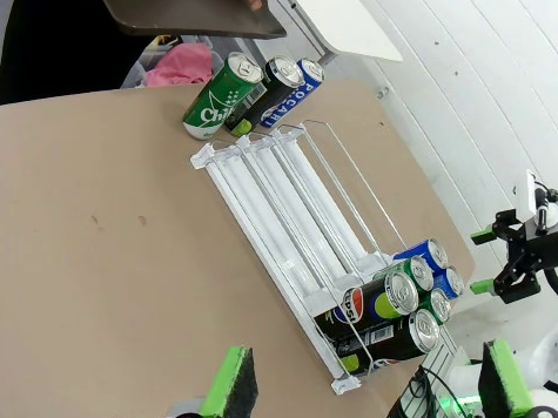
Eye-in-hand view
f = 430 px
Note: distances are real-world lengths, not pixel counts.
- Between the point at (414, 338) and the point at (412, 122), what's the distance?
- 1.52 m.
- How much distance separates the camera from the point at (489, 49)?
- 1.51 m.
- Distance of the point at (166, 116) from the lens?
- 0.57 m.
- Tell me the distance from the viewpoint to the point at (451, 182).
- 1.78 m.
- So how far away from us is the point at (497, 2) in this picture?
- 1.42 m.
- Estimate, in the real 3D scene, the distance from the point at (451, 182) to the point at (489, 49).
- 0.61 m.
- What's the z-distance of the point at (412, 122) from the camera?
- 1.82 m.
